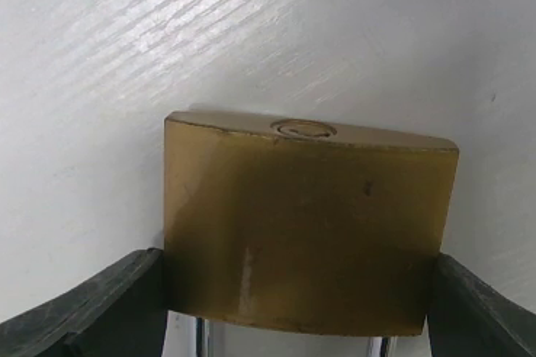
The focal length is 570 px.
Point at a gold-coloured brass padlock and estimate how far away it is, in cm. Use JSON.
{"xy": [304, 224], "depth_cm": 13.1}
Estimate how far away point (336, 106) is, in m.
0.138
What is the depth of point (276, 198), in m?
0.129
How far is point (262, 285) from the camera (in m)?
0.135
